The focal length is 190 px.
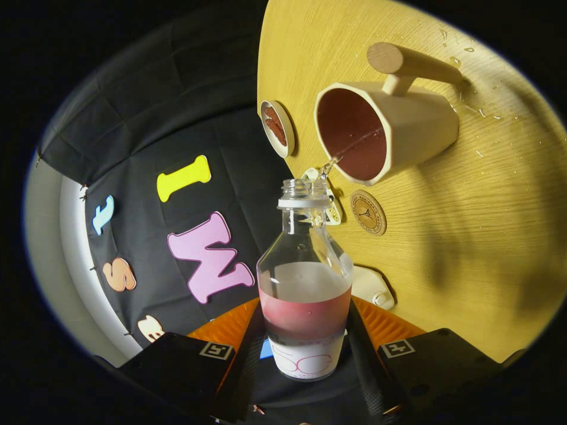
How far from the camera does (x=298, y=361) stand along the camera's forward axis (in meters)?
0.098

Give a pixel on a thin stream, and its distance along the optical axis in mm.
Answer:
(339,155), 146 mm

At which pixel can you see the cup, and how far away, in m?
(392,127), 0.079 m

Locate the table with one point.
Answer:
(486,235)

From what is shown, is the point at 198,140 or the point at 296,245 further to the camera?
the point at 198,140

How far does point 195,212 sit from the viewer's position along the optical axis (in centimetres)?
74.9

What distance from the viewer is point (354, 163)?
13.7 cm

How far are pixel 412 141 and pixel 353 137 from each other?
0.063 metres

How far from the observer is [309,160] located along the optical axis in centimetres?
51.2

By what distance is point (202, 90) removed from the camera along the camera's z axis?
71.9 centimetres

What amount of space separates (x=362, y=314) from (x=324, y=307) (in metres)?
0.032

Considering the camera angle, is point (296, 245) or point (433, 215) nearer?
point (296, 245)

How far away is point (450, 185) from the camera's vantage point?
0.150m

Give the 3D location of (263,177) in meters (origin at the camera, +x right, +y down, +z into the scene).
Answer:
(-0.083, -0.161, 0.778)

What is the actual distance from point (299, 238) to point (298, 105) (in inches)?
17.24

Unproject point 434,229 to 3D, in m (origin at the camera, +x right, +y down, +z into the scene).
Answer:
(0.196, 0.023, 0.195)

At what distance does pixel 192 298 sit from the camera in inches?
26.08

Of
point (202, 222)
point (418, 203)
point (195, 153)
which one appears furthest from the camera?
point (195, 153)

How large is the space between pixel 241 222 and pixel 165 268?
42.5cm

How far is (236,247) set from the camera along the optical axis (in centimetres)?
70.7
